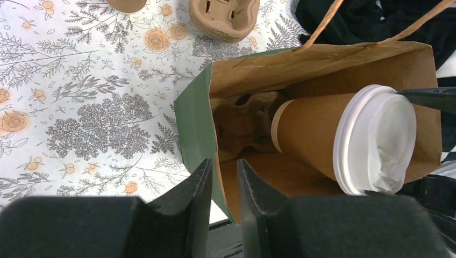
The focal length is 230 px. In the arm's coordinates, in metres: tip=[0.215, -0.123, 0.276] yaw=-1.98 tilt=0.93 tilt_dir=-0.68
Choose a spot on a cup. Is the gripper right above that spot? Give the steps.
Cup: at (346, 134)
Where the gripper would land: (175, 143)
Gap right in the picture ≈ 0.082 m
Gap up in the picture ≈ 0.017 m
Picture right, in the arm's axes = (cos(yaw), sin(yaw)) = (cos(-1.98), sin(-1.98)) = (-0.398, -0.917)
Picture up, in the arm's axes = (-sin(yaw), cos(yaw)) = (0.917, -0.398)
Move = gap right * picture right + gap up * picture up = 0.082 * (-0.398, -0.917) + 0.017 * (0.917, -0.398) = (-0.017, -0.082) m
Goal = tip + move = (0.215, -0.123) + (-0.017, -0.082) = (0.198, -0.205) m
Length of the move = sqrt((-0.017)^2 + (-0.082)^2) = 0.084 m
Lined up (within 0.02 m)? 0.084 >= 0.02, so no
